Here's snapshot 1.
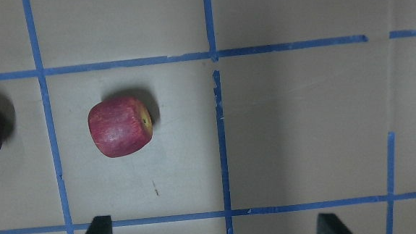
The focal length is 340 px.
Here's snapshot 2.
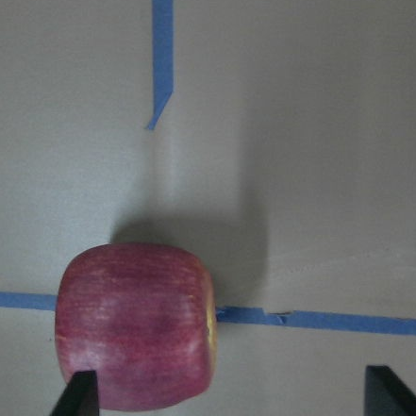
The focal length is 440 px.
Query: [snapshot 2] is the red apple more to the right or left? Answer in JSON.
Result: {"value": "left"}
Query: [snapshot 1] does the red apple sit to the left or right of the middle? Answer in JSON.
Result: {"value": "left"}
